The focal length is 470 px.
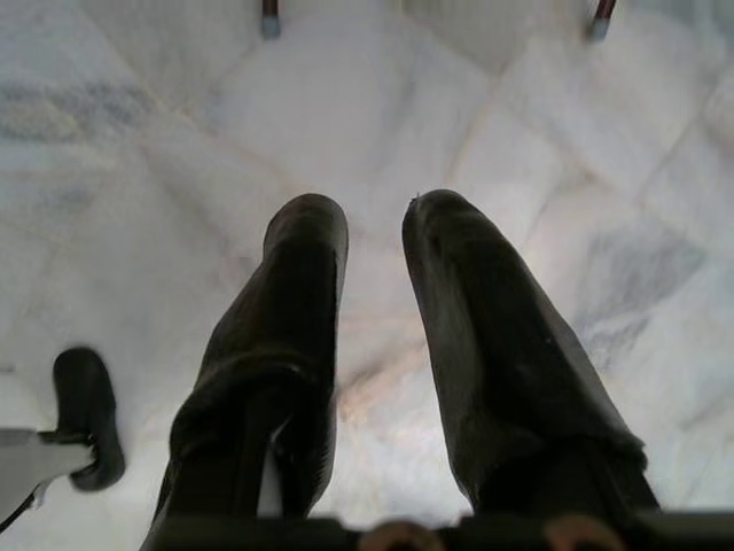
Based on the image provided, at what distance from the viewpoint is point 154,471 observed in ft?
2.060

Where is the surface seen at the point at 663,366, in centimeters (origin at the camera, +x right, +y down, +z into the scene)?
(43.4, 14.1, 66.7)

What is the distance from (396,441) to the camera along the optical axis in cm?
64.1

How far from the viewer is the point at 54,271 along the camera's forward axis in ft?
2.019

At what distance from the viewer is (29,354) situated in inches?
24.27

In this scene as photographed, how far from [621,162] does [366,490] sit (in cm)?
58.9

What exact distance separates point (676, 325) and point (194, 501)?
0.768 m

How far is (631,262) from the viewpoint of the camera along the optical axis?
2.175ft

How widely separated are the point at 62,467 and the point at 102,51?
52.7 centimetres

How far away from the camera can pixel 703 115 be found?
2.193 feet

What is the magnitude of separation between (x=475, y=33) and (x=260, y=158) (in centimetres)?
34.7

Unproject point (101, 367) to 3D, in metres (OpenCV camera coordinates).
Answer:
(-0.353, 0.132, 0.617)

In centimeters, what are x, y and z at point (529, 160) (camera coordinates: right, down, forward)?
(23.2, -15.4, 65.1)

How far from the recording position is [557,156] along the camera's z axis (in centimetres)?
65.4

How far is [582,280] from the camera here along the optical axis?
0.659 m

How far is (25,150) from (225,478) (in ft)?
2.347

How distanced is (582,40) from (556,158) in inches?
6.82

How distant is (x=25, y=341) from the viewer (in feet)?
2.020
